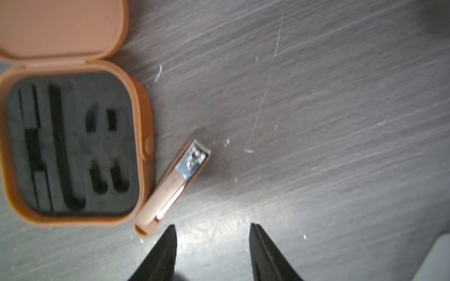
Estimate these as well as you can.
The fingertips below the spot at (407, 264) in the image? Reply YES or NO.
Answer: NO.
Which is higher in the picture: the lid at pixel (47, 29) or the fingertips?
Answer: The lid at pixel (47, 29).
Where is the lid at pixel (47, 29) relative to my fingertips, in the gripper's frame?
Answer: Left by 13.3 centimetres, up by 10.5 centimetres, forward by 7.9 centimetres.
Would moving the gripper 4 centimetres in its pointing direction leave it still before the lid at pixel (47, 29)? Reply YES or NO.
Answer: YES.
